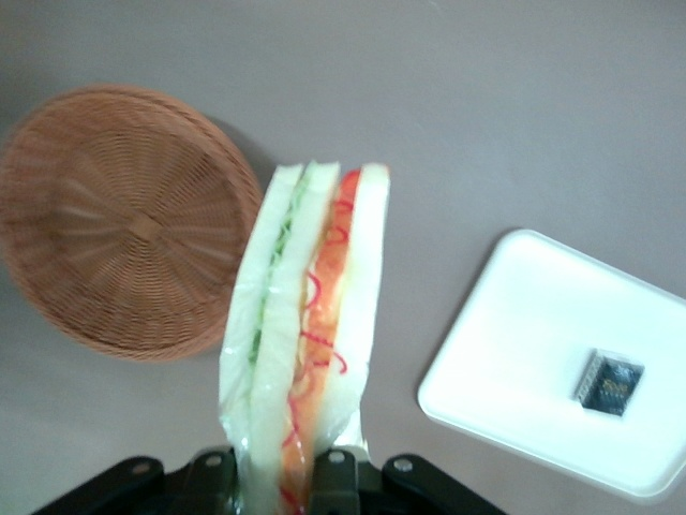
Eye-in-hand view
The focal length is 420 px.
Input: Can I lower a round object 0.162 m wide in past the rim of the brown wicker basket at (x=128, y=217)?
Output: Yes
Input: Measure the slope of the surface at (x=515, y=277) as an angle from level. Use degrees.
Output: Roughly 1 deg
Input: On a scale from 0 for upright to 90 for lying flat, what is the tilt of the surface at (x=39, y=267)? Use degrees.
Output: Roughly 36 deg
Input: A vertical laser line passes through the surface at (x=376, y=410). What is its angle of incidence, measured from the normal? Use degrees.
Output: Roughly 0 deg
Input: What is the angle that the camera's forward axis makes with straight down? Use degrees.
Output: Roughly 14 deg
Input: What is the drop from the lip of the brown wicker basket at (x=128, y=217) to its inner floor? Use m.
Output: Roughly 0.041 m
